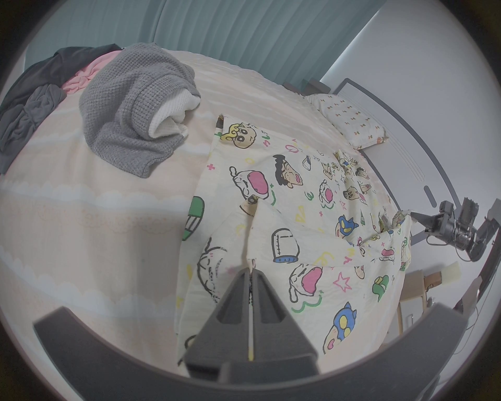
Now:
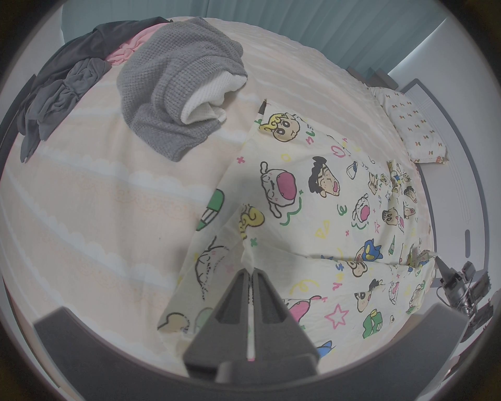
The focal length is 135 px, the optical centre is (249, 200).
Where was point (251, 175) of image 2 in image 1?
[223, 179]
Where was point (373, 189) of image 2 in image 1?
[328, 175]
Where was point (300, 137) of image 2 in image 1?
[258, 141]
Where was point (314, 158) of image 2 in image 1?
[274, 156]
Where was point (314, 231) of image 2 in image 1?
[293, 217]
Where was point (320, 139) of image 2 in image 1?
[275, 141]
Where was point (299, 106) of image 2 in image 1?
[249, 119]
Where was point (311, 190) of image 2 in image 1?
[280, 183]
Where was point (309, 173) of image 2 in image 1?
[274, 168]
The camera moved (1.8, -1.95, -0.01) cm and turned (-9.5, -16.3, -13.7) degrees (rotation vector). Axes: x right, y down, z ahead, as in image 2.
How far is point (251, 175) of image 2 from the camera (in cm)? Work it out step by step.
In image 1: (223, 179)
Lens distortion: small
Corrected for the turn = (223, 179) rotated by (9.5, 16.3, 13.7) degrees = (270, 154)
Shift in y = 154 − 175 = -21 px
Pixels from centre = 154 − 200 = -46 px
Depth = (focal length × move down − pixels from centre × move ahead) / shift = (135 × (-1.95) − (-46) × (-0.01)) / (-21) = (-263.25 − 0.46) / (-21) = -263.71 / (-21) = 12.6 cm
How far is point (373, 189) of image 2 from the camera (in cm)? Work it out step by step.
In image 1: (328, 175)
Lens distortion: too large to triangulate
Estimated depth ≈ 18.4 cm
